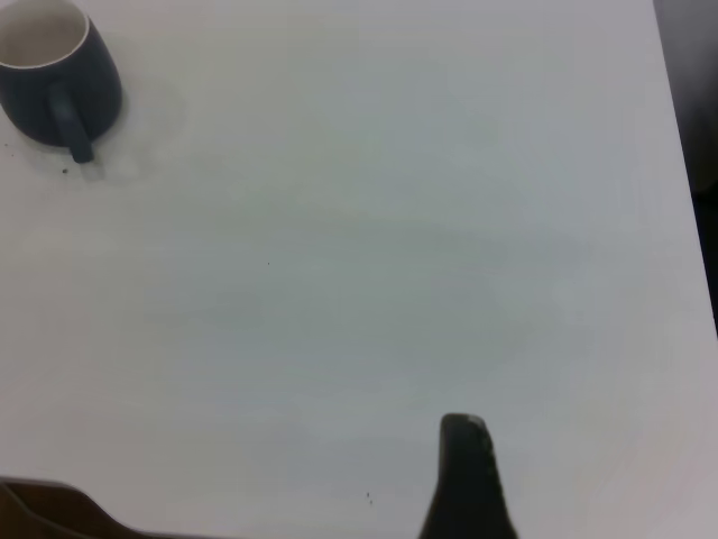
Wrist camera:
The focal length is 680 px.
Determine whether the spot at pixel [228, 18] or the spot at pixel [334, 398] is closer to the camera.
the spot at pixel [334, 398]
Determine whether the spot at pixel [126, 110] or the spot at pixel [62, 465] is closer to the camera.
the spot at pixel [62, 465]
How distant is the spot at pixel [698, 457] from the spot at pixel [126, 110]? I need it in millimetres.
513 mm
